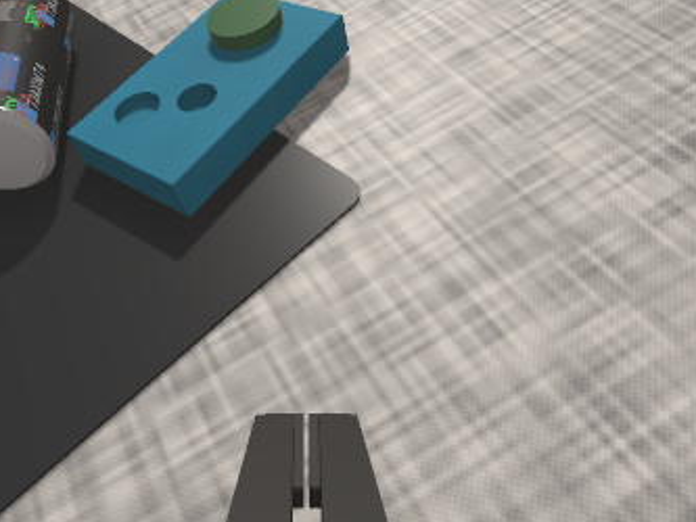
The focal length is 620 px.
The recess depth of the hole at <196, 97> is 8 mm.
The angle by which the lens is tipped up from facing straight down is 37 deg.
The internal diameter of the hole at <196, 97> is 21 mm.
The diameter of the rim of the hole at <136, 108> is 25 mm.
